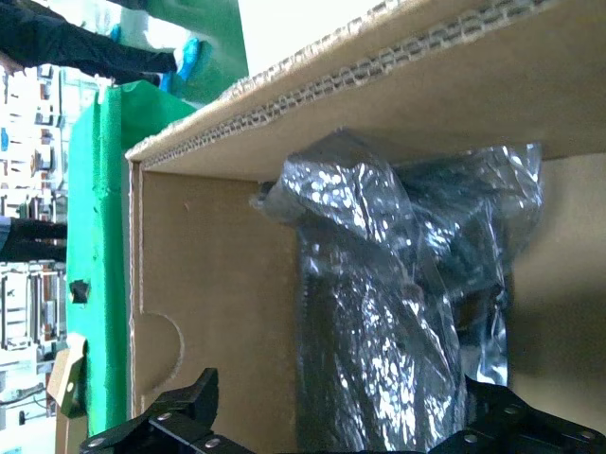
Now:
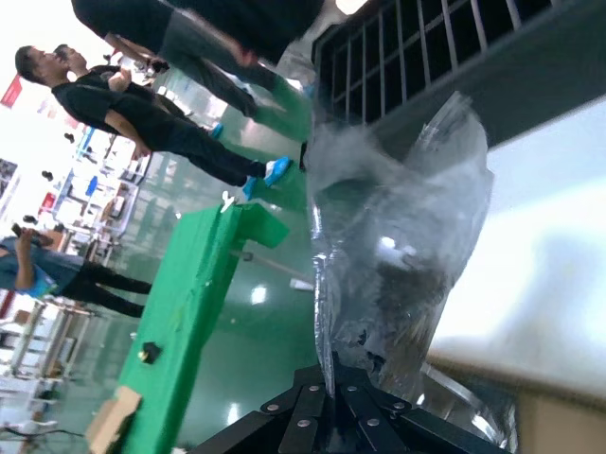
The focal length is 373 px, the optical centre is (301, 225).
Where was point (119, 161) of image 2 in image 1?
[26, 104]
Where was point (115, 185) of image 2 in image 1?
[33, 134]
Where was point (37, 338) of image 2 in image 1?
[14, 309]
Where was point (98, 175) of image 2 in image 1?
[6, 126]
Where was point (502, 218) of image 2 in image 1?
out of view
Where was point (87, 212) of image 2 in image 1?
[11, 170]
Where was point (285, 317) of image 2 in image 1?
hidden
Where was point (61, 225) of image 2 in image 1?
out of view
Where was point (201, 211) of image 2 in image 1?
[84, 114]
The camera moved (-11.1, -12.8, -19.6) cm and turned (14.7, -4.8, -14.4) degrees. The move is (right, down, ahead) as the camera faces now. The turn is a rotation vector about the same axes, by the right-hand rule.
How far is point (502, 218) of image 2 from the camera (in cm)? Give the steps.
Same point in image 1: out of view, so can't triangulate
Depth ≈ 49.0 cm
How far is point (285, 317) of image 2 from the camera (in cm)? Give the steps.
Same point in image 1: hidden, so can't triangulate
Depth ≈ 191.2 cm
